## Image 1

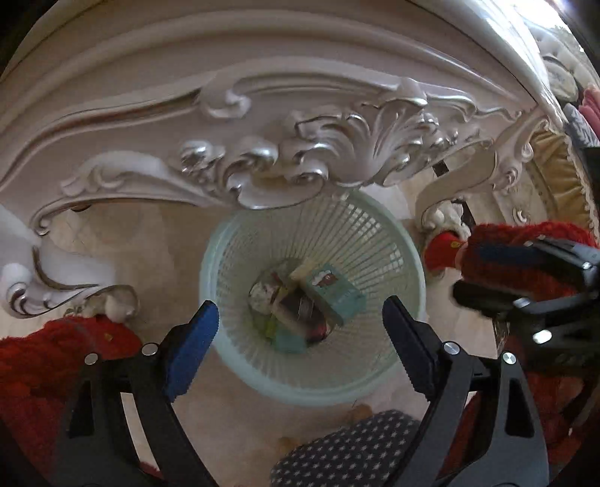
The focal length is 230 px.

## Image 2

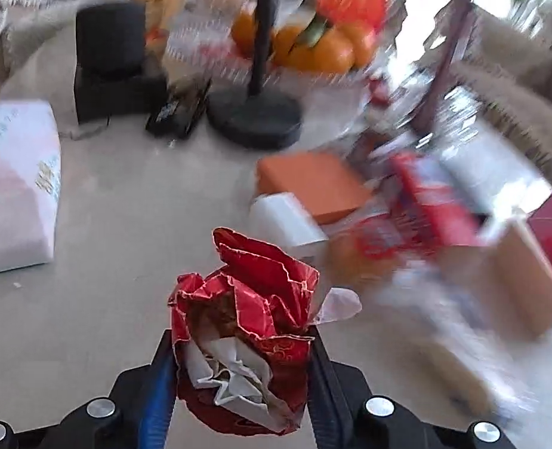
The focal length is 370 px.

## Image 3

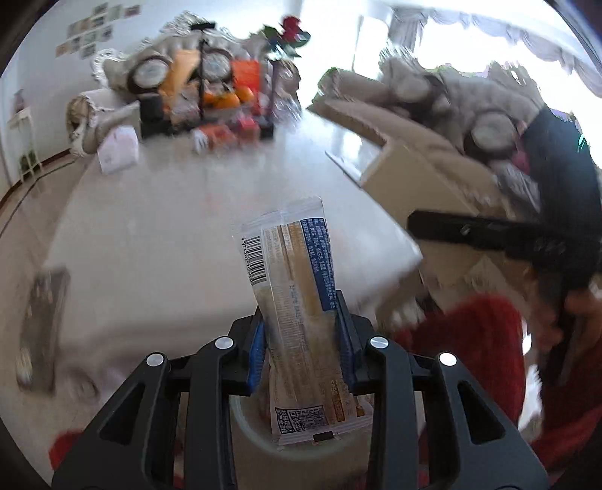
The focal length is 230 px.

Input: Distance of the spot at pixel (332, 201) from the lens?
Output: 32.7 cm
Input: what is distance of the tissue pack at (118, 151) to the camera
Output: 34.3 cm
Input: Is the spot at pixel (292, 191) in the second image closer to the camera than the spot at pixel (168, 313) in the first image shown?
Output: Yes
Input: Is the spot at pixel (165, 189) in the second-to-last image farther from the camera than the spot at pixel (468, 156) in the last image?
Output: No
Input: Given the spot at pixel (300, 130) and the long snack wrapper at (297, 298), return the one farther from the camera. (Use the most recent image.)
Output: The spot at pixel (300, 130)
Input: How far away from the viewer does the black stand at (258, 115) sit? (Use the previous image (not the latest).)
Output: 35.0 cm
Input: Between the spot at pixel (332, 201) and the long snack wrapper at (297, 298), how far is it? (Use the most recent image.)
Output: 24.7 cm
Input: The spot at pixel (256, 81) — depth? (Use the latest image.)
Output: 66.8 cm
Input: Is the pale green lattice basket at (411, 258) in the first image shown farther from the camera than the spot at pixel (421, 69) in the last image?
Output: No
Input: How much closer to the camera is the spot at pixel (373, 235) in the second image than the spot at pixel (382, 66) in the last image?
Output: 121.7 cm
